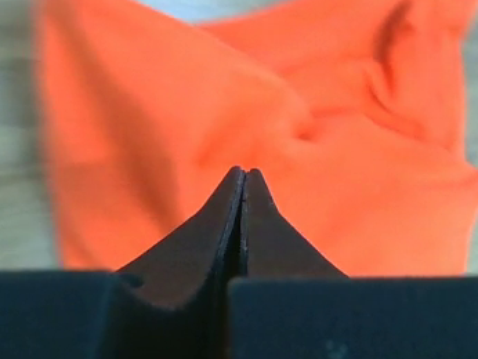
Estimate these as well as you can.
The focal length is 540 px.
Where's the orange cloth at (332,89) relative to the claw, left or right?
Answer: right
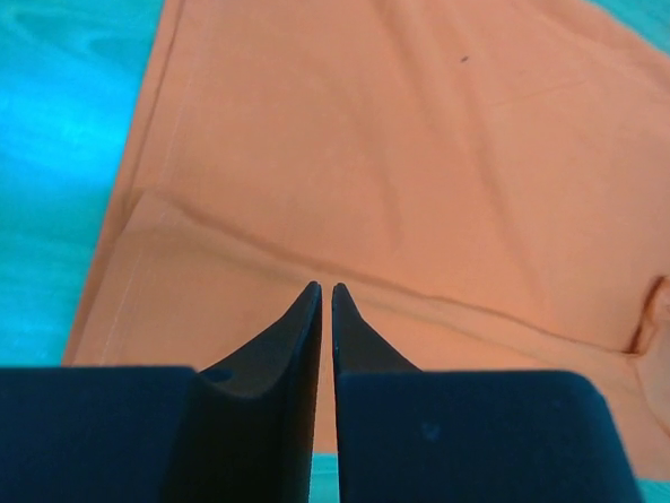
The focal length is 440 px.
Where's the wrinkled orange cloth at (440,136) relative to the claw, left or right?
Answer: right
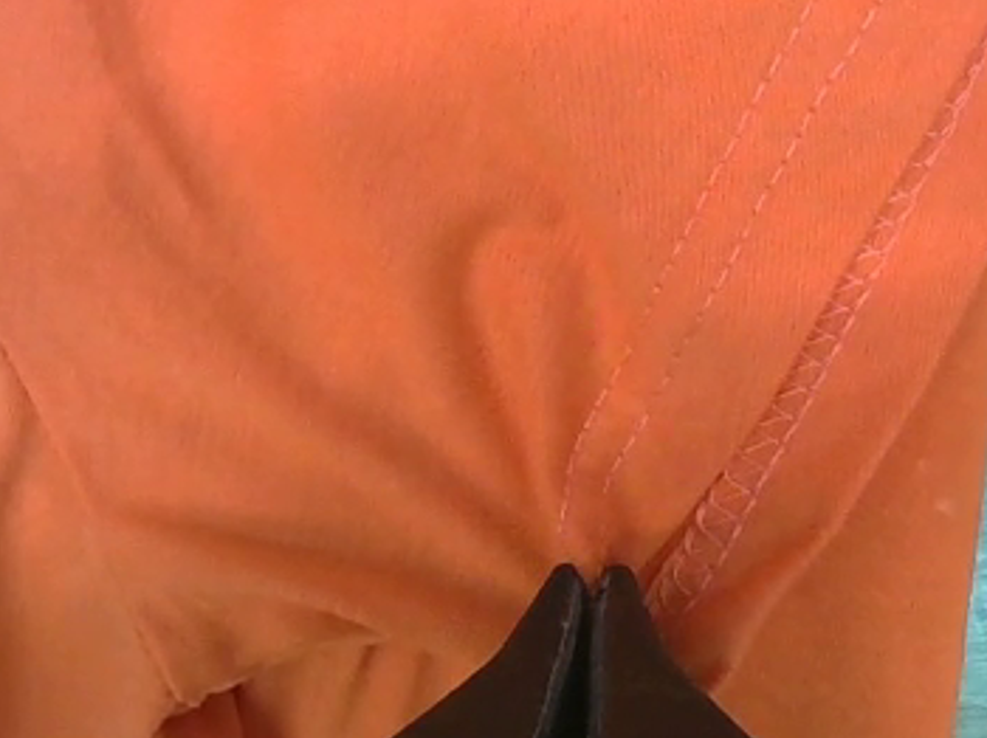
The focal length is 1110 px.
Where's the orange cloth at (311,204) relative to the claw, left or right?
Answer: left
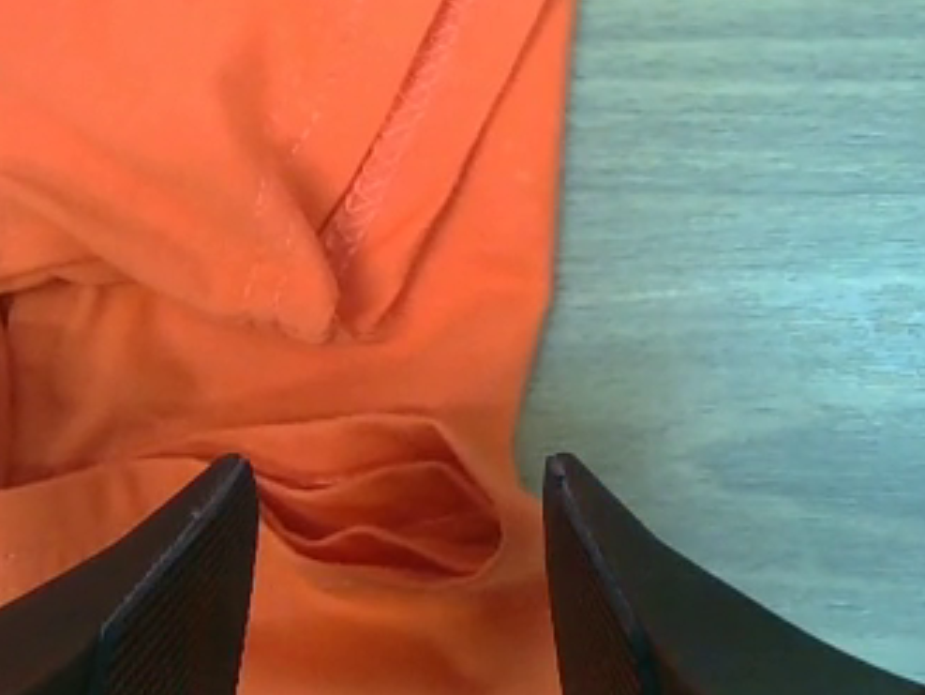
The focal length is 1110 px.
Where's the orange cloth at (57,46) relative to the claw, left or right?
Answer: left
